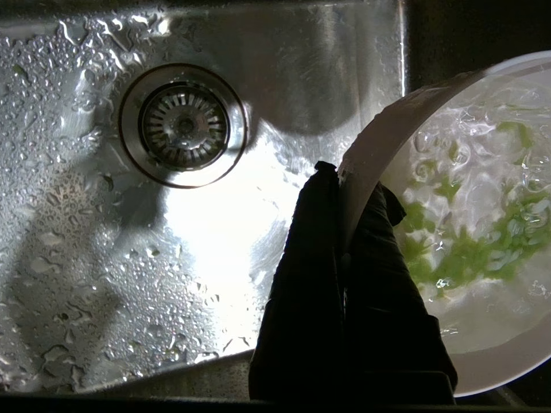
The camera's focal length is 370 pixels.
Operator: What's the camera depth reading for the round drain at x=184, y=124, in cm? Return JSON.
Robot: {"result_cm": 35.3}
Operator: Is point x=184, y=100 less than 20 cm from the camera? Return JSON.
Robot: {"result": false}
Operator: Depth of point x=254, y=199 minus depth of point x=482, y=47, in cm? Return JSON.
Robot: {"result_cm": 12.7}
Operator: What is the true 3D distance from point x=482, y=47 to the round drain at x=184, y=124, in cm? Return JSON.
Robot: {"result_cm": 25.1}
Operator: Can you tell how far point x=90, y=271 is from the camera, in cm? Return JSON.
Robot: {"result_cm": 37.9}
